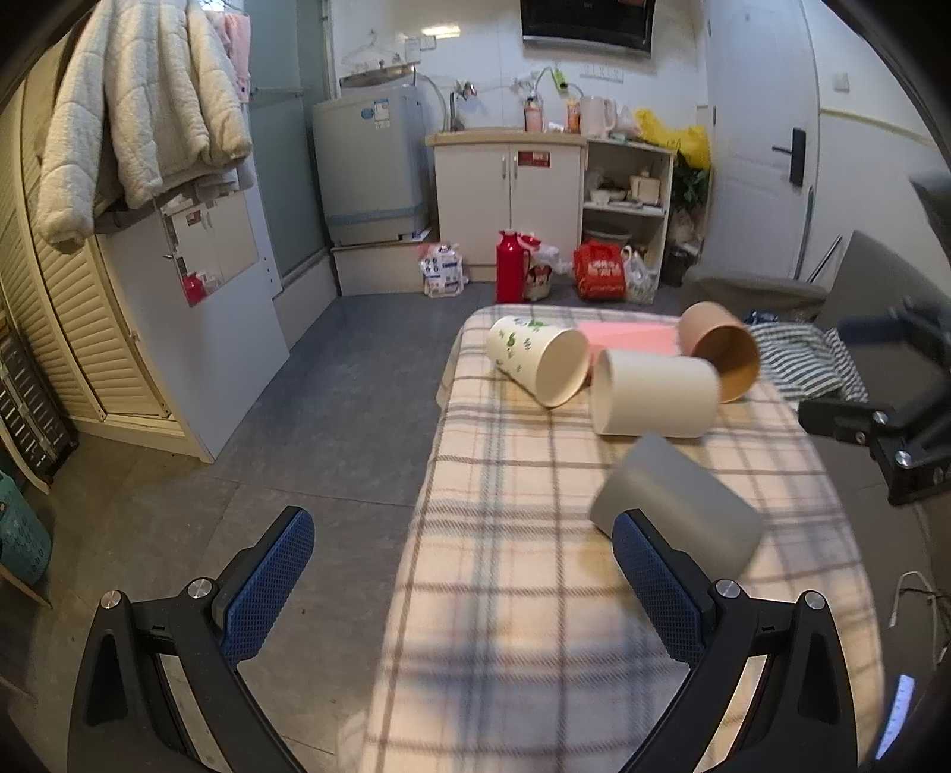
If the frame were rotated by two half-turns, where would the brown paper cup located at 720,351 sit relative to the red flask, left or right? Right
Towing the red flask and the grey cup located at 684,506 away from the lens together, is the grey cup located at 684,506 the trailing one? Yes
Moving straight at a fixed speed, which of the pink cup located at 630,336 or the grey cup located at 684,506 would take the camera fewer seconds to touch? The grey cup
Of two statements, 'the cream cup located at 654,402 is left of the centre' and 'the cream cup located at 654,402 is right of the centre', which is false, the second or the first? The first
